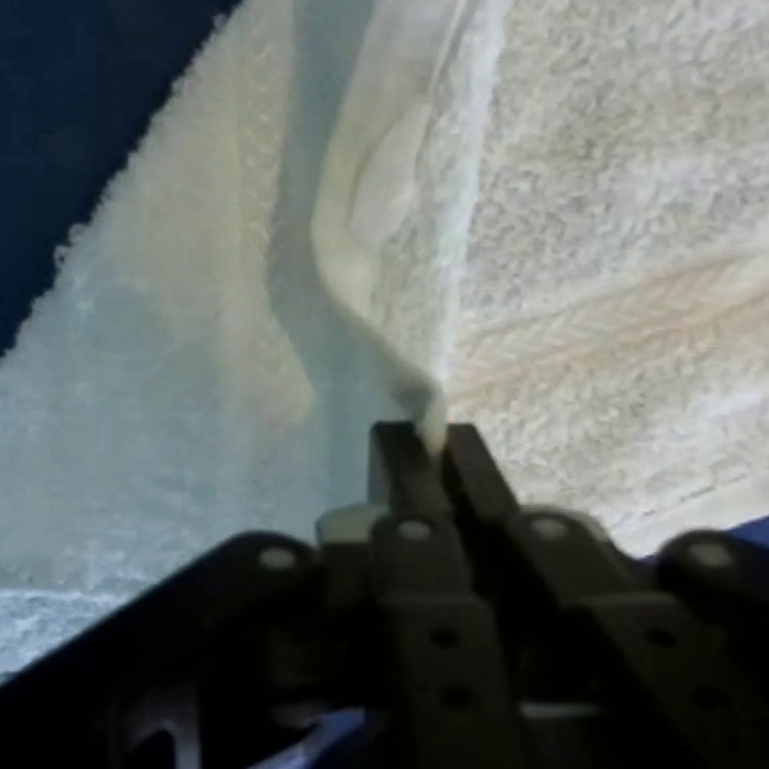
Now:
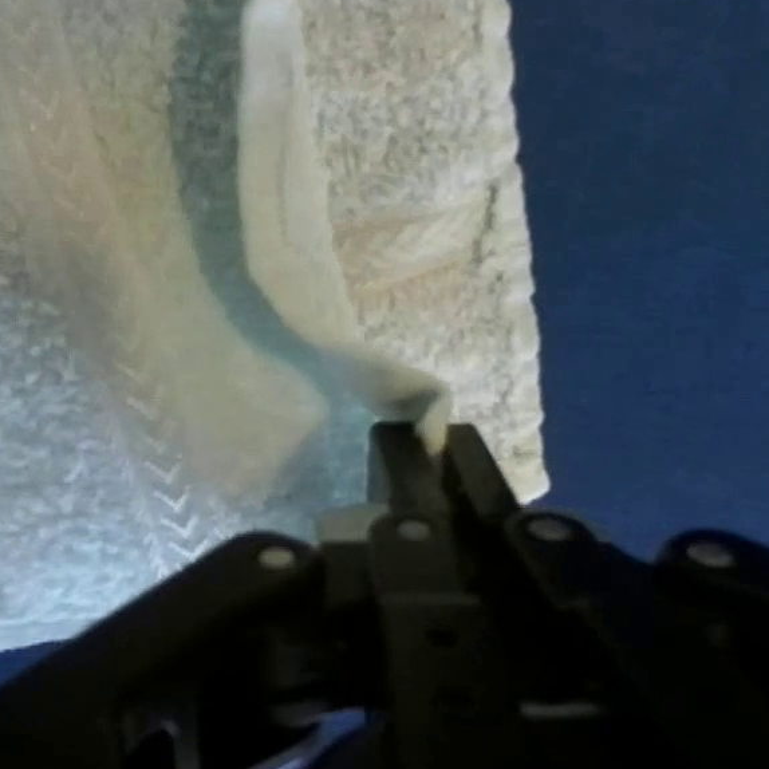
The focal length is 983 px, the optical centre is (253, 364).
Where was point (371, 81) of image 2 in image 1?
[702, 148]
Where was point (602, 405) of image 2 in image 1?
out of view
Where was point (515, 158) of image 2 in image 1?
out of view
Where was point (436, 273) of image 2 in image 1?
[754, 303]
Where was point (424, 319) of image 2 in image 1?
[745, 342]
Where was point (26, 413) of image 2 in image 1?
hidden
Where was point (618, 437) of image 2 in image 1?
out of view
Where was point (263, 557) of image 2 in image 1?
on the gripper
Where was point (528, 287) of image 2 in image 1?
out of view
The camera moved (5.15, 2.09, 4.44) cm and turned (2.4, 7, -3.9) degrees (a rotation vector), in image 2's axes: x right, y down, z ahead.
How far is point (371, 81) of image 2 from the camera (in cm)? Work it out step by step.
In image 1: (702, 148)
Lens distortion: small
Corrected for the turn = (702, 148) rotated by (-2.4, -7, 3.9) degrees = (573, 225)
Parallax in x = 573 - 371 = 202 px
Pixels from centre = 573 - 253 = 320 px
Depth = (focal length · move right - pixels from centre · move ahead) / parallax = (983 · 5.15 - 320 · 4.44) / 202 = (5062.45 - 1420.8) / 202 = 3641.65 / 202 = 18.0 cm
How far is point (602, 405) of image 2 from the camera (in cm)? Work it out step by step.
In image 1: out of view, so can't triangulate
Depth by eye ≈ 21.6 cm
